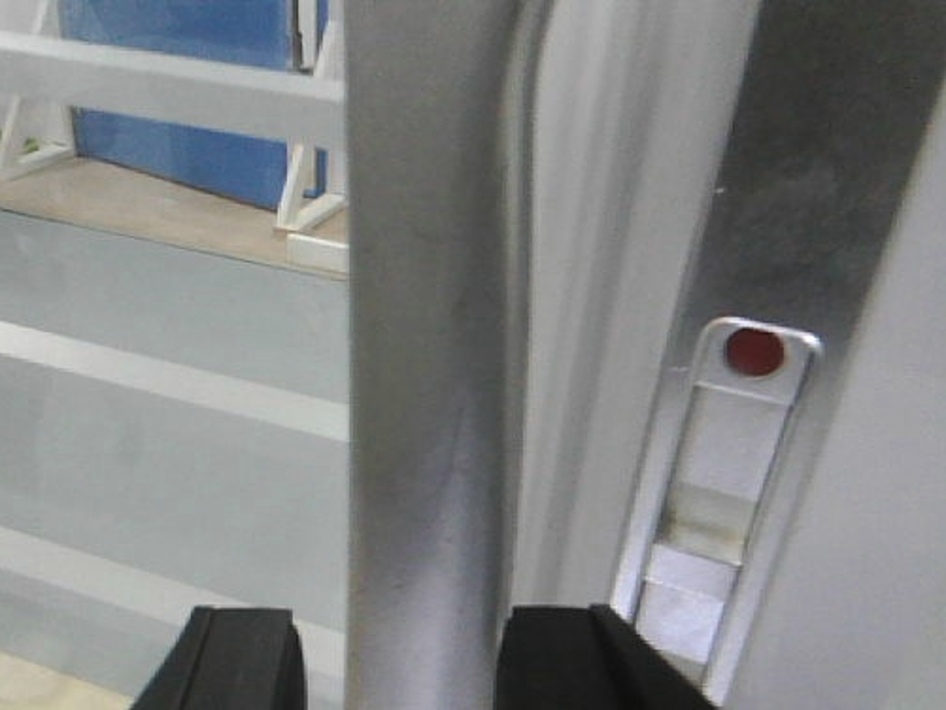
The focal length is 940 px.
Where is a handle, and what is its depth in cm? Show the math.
Pixel: (416, 378)
Edge pixels: (352, 451), (516, 454)
Size in pixels = √((516 − 352)² + (454 − 451)²) = 164 px
Actual size ≈ 2.4 cm
Depth = focal length × actual size ÷ size in pixels = 940 × 2.4 ÷ 164 = 13.8 cm
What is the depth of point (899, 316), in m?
0.206
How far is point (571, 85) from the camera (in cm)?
20.9
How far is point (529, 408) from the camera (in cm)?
25.8
